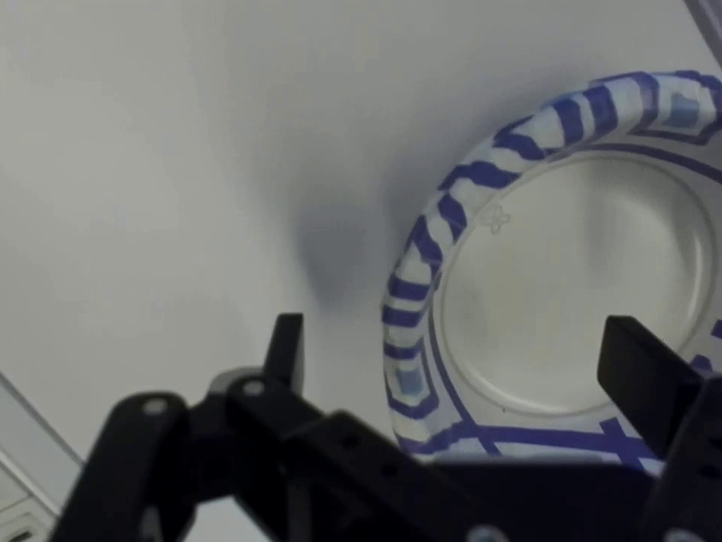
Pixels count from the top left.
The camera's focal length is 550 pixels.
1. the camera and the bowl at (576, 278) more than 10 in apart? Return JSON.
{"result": false}
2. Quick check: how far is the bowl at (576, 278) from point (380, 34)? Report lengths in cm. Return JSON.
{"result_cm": 10.5}
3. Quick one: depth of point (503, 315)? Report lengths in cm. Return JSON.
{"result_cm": 19.5}
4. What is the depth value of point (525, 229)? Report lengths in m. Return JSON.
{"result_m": 0.186}
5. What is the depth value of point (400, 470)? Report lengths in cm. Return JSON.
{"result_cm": 8.5}
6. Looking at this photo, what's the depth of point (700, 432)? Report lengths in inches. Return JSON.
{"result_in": 3.8}
